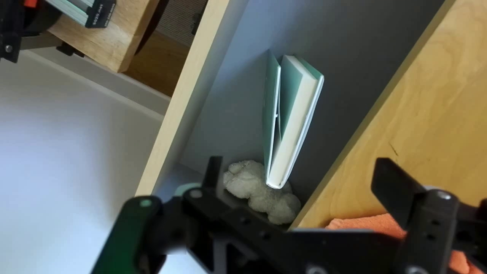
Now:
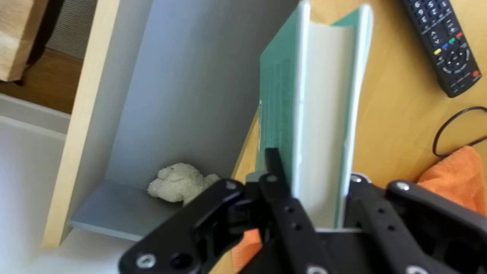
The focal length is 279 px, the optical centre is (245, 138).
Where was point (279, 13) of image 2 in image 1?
[390, 14]
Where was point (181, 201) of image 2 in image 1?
[247, 199]
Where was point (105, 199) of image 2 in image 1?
[179, 184]
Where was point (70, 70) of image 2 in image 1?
[156, 46]
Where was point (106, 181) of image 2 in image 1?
[181, 165]
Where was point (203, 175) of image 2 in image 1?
hidden
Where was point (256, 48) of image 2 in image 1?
[354, 52]
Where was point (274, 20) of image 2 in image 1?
[382, 22]
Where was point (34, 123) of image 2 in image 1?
[121, 94]
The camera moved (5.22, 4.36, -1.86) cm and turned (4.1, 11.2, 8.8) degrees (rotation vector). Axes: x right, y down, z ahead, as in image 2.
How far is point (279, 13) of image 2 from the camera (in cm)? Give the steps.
In image 1: (390, 14)
Lens distortion: small
With the camera's turn undone = (390, 14) rotated by (-4.1, -11.2, -8.8) degrees = (307, 30)
Disparity in x = 307 - 279 = 28 px
Pixels from centre = 307 - 245 = 62 px
Depth = (focal length · move right - pixels from centre · move ahead) / disparity = (279 · 5.22 - 62 · (-1.86)) / 28 = (1456.38 - (-115.32)) / 28 = 1571.7 / 28 = 56.1 cm
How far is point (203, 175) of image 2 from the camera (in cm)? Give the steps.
In image 1: hidden, so can't triangulate
Depth by eye ≈ 64.6 cm
